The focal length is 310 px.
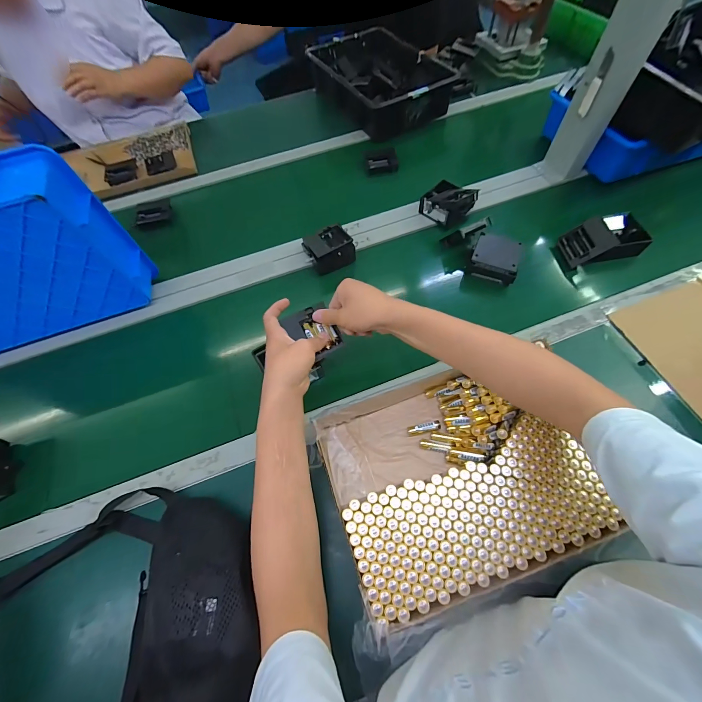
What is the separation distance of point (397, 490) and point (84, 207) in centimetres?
62.2

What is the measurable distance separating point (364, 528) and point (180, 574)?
0.213 m

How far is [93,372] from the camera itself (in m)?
0.854

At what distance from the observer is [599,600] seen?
235 millimetres

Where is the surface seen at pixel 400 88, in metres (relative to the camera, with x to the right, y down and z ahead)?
(0.147, -0.766, 0.915)

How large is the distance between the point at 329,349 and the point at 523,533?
13.32 inches

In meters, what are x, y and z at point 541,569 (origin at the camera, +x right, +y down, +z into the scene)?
(0.220, 0.252, 0.361)

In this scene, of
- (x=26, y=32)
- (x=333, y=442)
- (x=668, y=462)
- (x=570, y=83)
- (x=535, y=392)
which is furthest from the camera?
(x=26, y=32)

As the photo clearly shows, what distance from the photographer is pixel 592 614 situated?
8.99 inches

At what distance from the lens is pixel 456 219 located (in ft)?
2.177

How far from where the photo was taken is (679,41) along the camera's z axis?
0.653m

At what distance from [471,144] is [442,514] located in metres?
1.517

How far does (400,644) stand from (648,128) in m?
0.952

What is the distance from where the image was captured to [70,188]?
1.542ft

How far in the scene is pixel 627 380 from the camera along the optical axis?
516 mm

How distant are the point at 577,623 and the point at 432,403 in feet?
0.971

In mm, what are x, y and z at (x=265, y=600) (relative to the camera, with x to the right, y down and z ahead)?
(-92, 270, 339)

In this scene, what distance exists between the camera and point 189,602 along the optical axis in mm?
342

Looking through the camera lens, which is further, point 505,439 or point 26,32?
point 26,32

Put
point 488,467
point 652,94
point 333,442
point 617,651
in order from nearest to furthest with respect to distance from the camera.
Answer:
1. point 617,651
2. point 488,467
3. point 333,442
4. point 652,94

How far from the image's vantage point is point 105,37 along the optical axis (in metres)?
0.871

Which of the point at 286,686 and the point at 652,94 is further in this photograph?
the point at 652,94

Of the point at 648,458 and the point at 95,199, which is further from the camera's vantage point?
the point at 95,199
